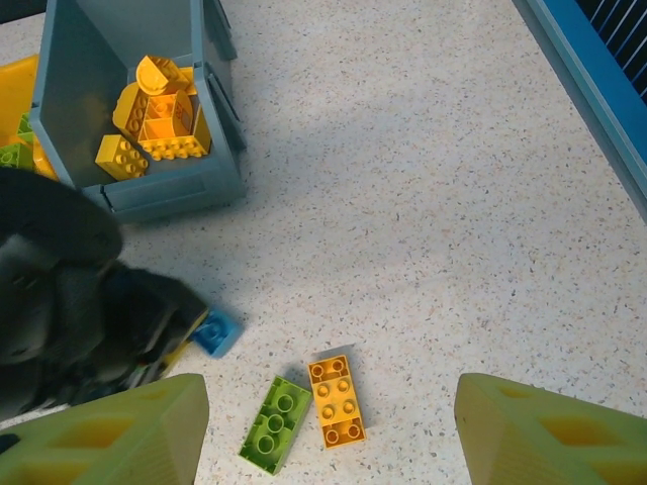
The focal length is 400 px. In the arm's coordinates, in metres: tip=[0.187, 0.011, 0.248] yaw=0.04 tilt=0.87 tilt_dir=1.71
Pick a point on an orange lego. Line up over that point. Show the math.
Orange lego: pixel (336, 400)
Going straight down, the gripper lands at: (368, 410)
Gap right in the picture: about -0.024 m
Gap up in the picture: about 0.007 m
Picture right, in the arm's axes = (cos(yaw), sin(yaw)) = (cos(0.04), sin(0.04)) = (0.999, 0.040)
Picture up, in the arm's axes = (-sin(yaw), cos(yaw)) = (-0.040, 0.999)
Move = gap right * picture right + gap up * picture up = -0.024 * (0.999, 0.040) + 0.007 * (-0.040, 0.999) = (-0.024, 0.006) m
Goal = tip + move = (0.187, 0.011) + (-0.024, 0.006) = (0.163, 0.017) m
Length of the move = sqrt((-0.024)^2 + 0.006^2) = 0.025 m
Lined up before moving (within 0.02 m)? 0.025 >= 0.02, so no
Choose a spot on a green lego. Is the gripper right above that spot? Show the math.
Green lego: pixel (275, 424)
Going straight down, the gripper lands at: (368, 410)
Gap right in the picture: about -0.071 m
Gap up in the picture: about -0.010 m
Picture right, in the arm's axes = (cos(yaw), sin(yaw)) = (cos(0.04), sin(0.04)) = (0.999, 0.040)
Picture up, in the arm's axes = (-sin(yaw), cos(yaw)) = (-0.040, 0.999)
Move = gap right * picture right + gap up * picture up = -0.071 * (0.999, 0.040) + (-0.010) * (-0.040, 0.999) = (-0.071, -0.013) m
Goal = tip + move = (0.187, 0.011) + (-0.071, -0.013) = (0.116, -0.002) m
Length of the move = sqrt((-0.071)^2 + (-0.013)^2) = 0.072 m
Lined up (within 0.02 m)? 0.072 >= 0.02, so no
